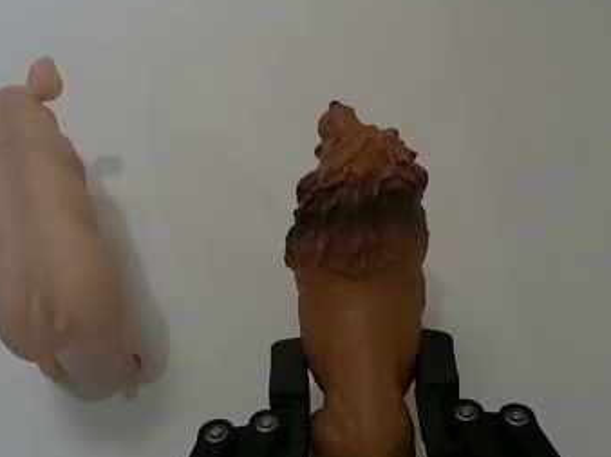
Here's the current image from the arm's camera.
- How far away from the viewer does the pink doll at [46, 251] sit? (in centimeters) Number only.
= 16.6
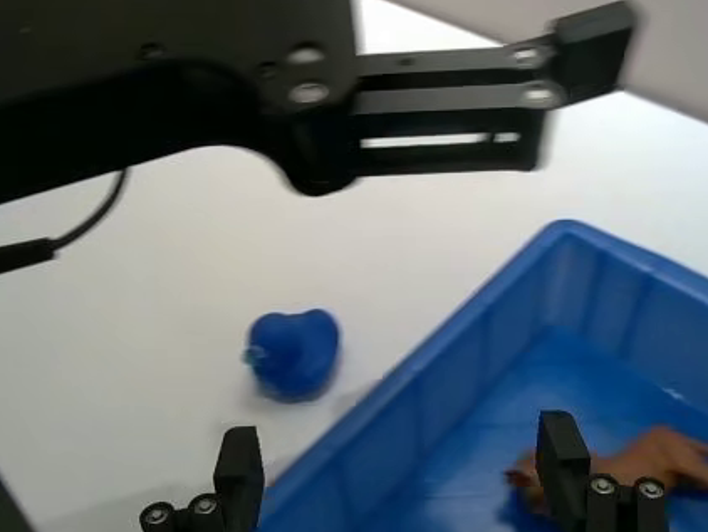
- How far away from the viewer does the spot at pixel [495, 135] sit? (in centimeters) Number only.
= 13.0
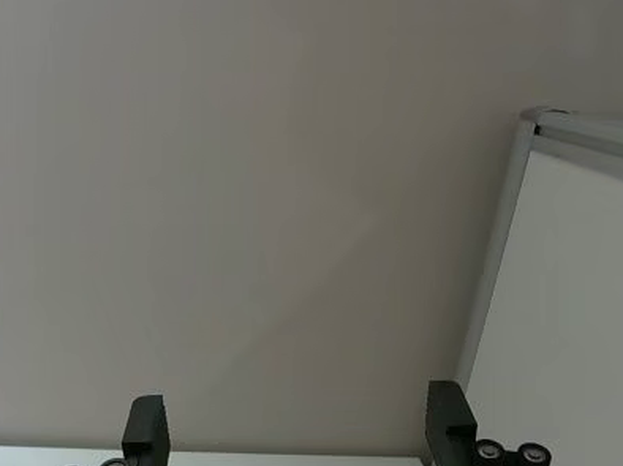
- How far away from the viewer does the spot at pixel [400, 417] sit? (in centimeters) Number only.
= 61.9
